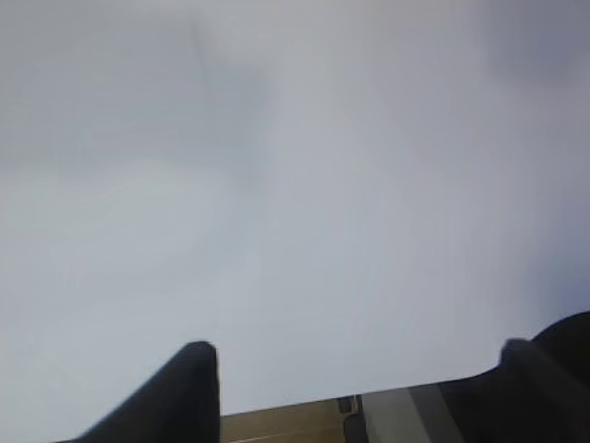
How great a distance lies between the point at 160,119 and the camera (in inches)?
11.82

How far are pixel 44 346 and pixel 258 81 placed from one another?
0.161m

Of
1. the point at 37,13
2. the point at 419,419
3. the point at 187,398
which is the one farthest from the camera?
the point at 419,419

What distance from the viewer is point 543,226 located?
0.307 m

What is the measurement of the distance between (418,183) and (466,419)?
499 millimetres

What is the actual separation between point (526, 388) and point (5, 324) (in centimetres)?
27.8

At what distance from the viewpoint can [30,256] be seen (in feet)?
1.025

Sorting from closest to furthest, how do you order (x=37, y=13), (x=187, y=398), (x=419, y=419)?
(x=187, y=398), (x=37, y=13), (x=419, y=419)

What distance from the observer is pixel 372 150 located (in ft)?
0.989

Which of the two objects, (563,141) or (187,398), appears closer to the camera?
(187,398)

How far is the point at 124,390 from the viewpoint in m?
0.322

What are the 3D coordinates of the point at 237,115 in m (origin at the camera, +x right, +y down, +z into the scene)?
(-0.026, -0.049, 0.299)

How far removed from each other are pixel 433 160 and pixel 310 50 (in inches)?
3.01

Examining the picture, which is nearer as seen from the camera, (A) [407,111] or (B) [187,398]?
(B) [187,398]

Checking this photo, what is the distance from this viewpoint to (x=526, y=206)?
1.001 ft

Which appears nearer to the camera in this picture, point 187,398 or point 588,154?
point 187,398

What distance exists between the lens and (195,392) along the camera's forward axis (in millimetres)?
102

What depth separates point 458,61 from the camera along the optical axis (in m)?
0.294

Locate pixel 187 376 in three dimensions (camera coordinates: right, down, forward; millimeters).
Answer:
(-17, 24, 103)

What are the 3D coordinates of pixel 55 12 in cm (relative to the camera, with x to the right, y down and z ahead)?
(-10.4, -9.1, 29.3)

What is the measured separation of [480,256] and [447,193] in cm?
3.6

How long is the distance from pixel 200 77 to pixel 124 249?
8.8 cm

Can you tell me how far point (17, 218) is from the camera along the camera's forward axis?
12.18 inches
